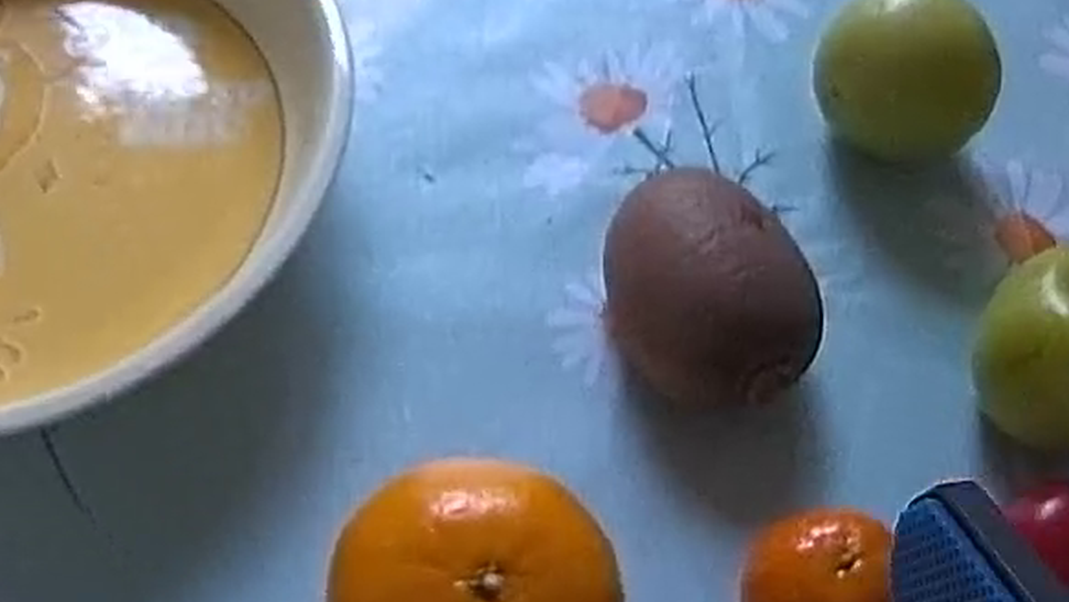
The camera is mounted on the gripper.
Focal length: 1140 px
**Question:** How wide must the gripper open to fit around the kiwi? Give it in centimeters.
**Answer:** 5.2

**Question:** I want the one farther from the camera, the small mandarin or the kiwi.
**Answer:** kiwi

